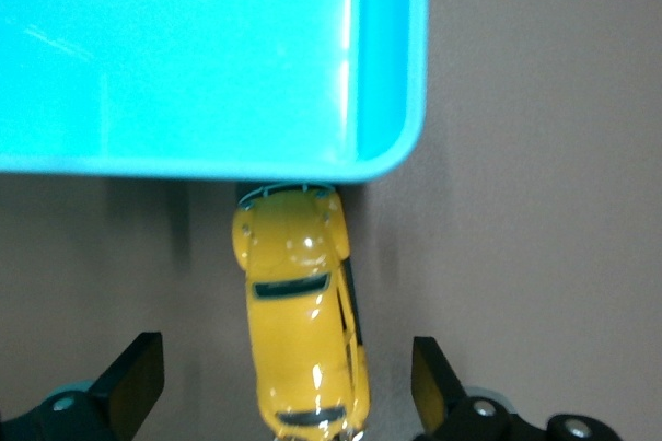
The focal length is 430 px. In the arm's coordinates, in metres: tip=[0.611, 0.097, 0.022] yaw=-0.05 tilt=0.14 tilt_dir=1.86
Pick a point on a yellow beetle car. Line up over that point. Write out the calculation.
Yellow beetle car: pixel (288, 228)
Going straight down, the gripper lands at: (288, 359)
Gap right in the picture: about 0.000 m
Gap up in the picture: about 0.051 m
Picture right, in the arm's axes = (cos(yaw), sin(yaw)) = (cos(-0.05), sin(-0.05)) = (0.999, -0.050)
Picture up, in the arm's axes = (-sin(yaw), cos(yaw)) = (0.050, 0.999)
Move = gap right * picture right + gap up * picture up = 0.000 * (0.999, -0.050) + 0.051 * (0.050, 0.999) = (0.003, 0.051) m
Goal = tip + move = (0.611, 0.097) + (0.003, 0.051) = (0.614, 0.148) m
Distance to move = sqrt(0.003^2 + 0.051^2) = 0.051 m
Already lined up (within 0.02 m)? 0.051 >= 0.02, so no
